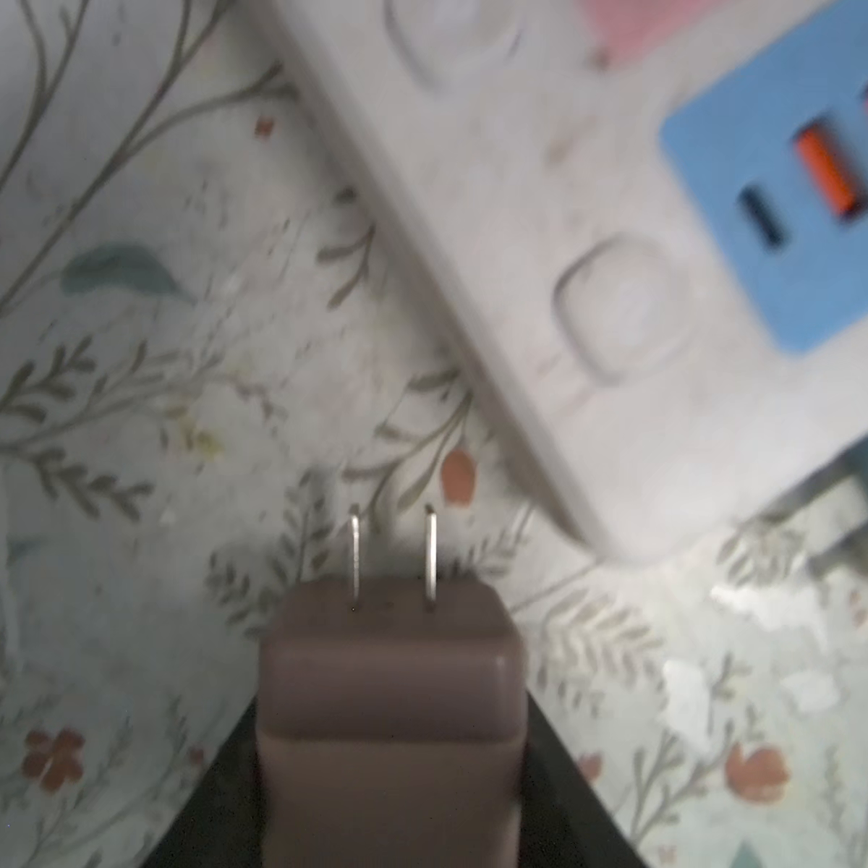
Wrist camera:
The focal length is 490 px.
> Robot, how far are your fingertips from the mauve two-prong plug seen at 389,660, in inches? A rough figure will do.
1 inch.
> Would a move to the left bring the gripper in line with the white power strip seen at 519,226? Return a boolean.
False
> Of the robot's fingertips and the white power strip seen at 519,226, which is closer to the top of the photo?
The white power strip seen at 519,226.
